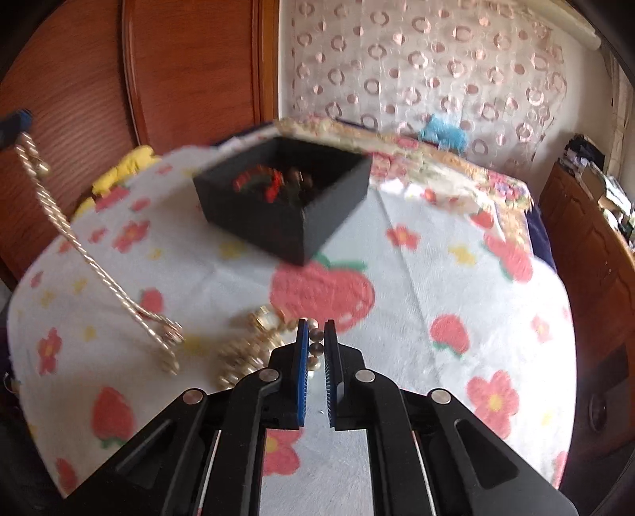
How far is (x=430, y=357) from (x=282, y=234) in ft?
0.455

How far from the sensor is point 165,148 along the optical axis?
765mm

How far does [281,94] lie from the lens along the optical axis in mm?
1867

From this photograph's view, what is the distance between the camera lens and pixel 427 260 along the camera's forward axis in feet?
0.680

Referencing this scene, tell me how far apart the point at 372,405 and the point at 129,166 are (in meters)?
0.722

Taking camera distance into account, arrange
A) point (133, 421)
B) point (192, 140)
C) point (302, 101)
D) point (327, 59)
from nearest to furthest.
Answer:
point (133, 421)
point (192, 140)
point (327, 59)
point (302, 101)

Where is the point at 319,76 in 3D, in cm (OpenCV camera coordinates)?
(2.4, -163.2, 162.6)

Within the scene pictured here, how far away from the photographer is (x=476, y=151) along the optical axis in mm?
1447

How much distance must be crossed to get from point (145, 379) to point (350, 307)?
160 mm

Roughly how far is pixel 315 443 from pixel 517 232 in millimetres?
1003

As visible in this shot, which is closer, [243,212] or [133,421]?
[133,421]

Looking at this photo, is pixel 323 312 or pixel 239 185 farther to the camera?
pixel 239 185

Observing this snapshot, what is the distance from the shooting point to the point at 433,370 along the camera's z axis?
0.141 m

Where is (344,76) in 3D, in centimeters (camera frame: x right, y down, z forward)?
(23.0, -156.2, 154.0)

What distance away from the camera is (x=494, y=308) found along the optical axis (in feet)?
0.566

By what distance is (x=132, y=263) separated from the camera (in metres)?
0.195

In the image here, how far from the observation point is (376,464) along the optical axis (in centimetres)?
4.5
